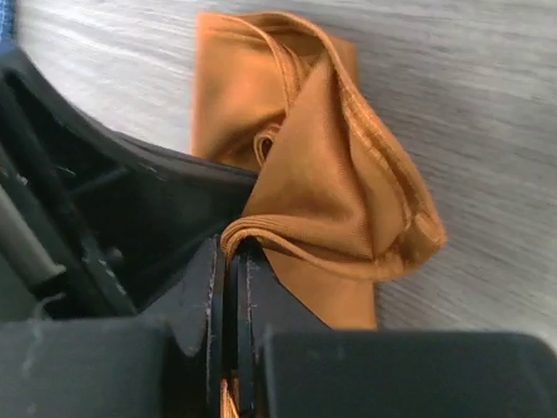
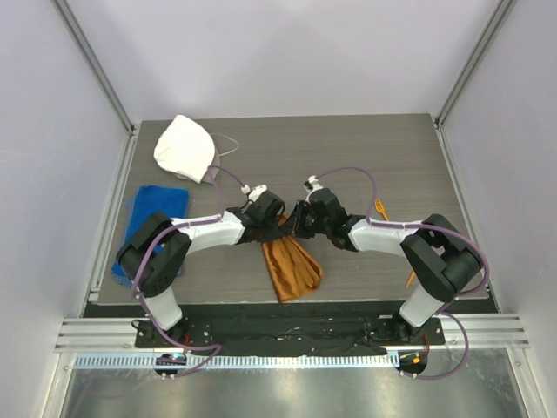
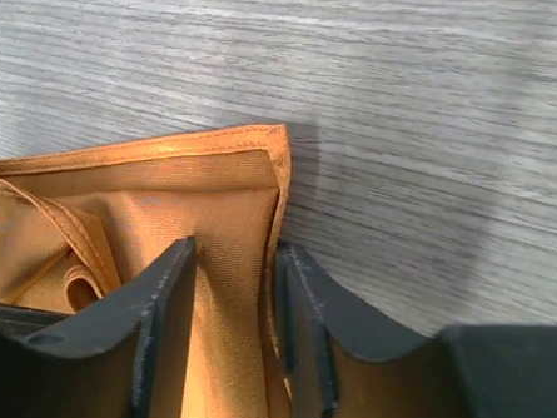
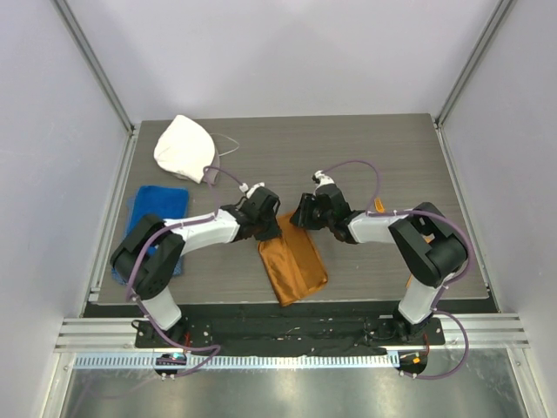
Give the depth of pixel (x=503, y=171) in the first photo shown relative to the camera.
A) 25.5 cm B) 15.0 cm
B

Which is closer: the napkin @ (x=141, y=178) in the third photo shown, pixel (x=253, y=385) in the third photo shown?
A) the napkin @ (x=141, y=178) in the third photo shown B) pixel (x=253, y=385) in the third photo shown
B

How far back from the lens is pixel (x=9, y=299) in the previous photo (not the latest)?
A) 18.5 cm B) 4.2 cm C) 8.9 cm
A

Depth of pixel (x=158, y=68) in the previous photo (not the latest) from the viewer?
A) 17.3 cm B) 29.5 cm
A

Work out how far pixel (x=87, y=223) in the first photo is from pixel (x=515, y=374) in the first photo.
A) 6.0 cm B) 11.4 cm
B

